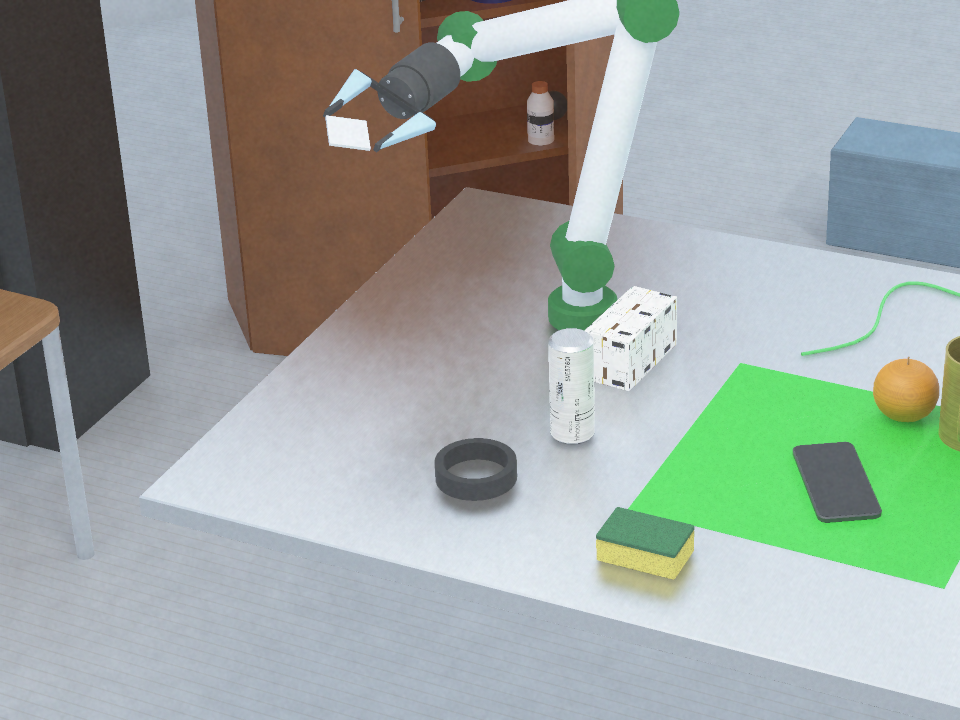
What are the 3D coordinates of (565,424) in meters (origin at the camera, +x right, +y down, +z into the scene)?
(0.101, 0.076, 2.541)

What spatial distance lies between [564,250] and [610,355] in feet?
0.559

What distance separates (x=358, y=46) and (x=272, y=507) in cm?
139.2

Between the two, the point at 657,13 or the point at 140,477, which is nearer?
the point at 657,13

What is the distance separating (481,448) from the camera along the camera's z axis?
8.299ft

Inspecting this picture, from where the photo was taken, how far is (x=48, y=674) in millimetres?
3248

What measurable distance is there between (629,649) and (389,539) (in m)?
0.935

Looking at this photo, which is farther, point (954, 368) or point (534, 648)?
point (534, 648)

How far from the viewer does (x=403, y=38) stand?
363.9 cm

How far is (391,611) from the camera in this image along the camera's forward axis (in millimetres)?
3351

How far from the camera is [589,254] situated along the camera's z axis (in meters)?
2.725

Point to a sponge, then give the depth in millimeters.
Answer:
(645, 542), 2322 millimeters

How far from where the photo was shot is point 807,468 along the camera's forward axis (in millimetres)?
2481

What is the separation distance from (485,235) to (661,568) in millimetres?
840

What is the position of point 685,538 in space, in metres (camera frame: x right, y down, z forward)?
(0.223, 0.193, 2.326)

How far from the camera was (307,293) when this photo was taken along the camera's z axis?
3953mm

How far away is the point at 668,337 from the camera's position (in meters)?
2.723

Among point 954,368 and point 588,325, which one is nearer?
point 954,368
